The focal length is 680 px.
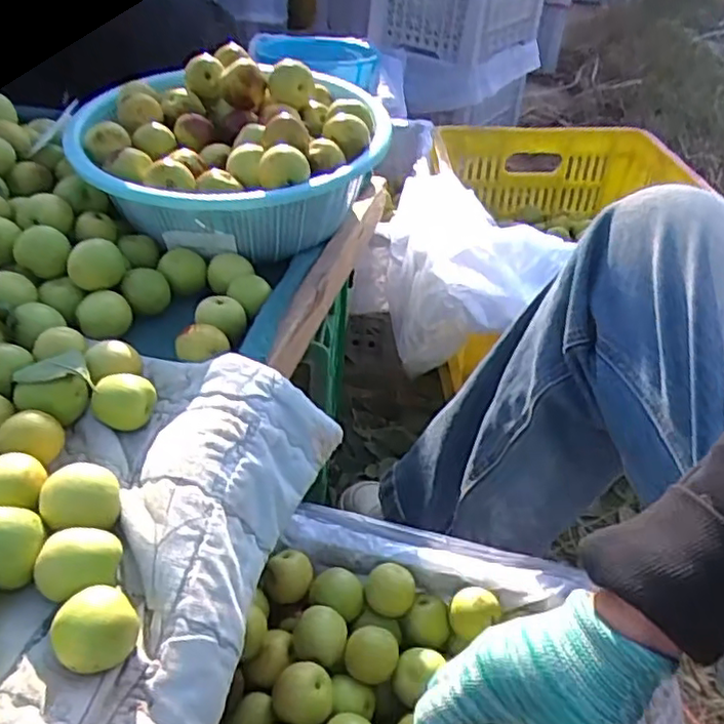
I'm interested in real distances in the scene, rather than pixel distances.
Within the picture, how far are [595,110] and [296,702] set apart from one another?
6.366 ft

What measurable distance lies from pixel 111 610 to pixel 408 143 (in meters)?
1.002

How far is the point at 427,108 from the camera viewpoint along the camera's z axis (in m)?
1.571

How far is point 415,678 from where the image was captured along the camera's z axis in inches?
17.51

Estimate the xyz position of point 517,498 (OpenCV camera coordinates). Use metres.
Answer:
(0.124, 0.109, 0.542)

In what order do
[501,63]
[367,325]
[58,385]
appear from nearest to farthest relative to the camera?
[58,385]
[367,325]
[501,63]

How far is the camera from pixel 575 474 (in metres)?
0.516

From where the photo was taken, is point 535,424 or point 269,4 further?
point 269,4

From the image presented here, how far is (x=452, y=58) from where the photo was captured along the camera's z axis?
1.519 metres

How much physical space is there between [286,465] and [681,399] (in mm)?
244

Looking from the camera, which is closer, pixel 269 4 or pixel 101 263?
pixel 101 263

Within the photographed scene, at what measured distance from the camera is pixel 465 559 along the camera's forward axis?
498 mm

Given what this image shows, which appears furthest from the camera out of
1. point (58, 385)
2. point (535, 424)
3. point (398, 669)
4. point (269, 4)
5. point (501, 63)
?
point (269, 4)

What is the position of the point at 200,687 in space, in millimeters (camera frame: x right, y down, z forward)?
(-72, 144, 301)

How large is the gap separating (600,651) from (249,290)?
0.331 metres

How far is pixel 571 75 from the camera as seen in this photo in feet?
6.966

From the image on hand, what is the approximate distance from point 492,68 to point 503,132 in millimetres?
536

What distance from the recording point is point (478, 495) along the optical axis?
1.839 ft

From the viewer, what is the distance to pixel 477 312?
0.685 metres

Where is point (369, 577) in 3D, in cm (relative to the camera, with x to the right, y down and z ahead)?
(0.6, 15.8, 49.5)

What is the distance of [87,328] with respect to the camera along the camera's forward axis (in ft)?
1.549

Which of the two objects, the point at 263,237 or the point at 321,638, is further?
the point at 263,237

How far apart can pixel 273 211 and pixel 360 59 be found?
1.047m
